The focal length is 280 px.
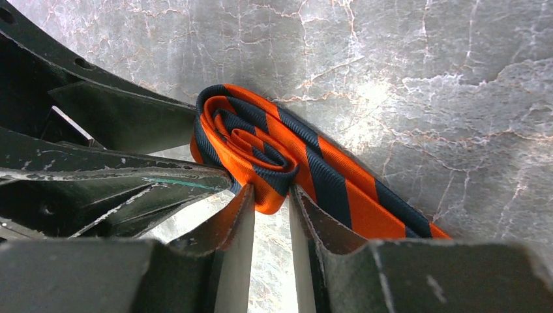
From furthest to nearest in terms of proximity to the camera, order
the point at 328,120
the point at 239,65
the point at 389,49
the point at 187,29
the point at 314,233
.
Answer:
the point at 187,29, the point at 239,65, the point at 328,120, the point at 389,49, the point at 314,233

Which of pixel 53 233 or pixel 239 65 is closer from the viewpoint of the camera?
pixel 53 233

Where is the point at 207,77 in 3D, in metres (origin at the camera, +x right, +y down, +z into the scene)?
(-0.044, -0.052, 0.184)

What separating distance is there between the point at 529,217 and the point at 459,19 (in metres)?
0.074

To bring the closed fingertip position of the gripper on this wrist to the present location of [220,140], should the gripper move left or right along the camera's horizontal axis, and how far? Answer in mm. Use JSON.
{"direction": "left", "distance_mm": 25}

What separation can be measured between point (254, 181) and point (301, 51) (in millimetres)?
68

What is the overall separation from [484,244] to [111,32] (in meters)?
0.302

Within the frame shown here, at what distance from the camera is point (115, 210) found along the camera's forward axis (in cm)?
13.6

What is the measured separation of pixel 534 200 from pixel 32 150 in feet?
0.592

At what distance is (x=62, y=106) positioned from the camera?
0.143 m

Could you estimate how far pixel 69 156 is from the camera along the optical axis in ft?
0.367

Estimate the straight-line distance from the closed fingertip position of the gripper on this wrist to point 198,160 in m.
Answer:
0.044

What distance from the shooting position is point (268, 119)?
0.150 metres

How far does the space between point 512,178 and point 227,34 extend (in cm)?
15.4

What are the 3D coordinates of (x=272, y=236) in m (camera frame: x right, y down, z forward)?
(-0.002, 0.049, 0.176)

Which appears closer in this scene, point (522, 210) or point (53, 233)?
point (522, 210)

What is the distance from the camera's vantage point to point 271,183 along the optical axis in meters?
0.135

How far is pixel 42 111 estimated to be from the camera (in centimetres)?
14.0

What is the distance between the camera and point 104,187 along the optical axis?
0.423ft

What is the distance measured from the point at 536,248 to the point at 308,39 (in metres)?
0.122

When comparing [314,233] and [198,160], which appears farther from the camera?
[198,160]

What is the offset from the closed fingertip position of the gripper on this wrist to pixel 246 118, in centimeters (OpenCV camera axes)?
(-1.4, -3.8, 0.8)

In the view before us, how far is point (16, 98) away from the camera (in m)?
0.129

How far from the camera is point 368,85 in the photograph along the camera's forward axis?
0.122 m

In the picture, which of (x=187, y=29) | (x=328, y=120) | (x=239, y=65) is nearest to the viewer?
(x=328, y=120)

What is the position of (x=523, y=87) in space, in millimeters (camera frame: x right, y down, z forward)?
(82, -23, 92)

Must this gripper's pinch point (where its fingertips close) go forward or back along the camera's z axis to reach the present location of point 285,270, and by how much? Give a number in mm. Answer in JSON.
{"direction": "forward", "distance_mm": 25}
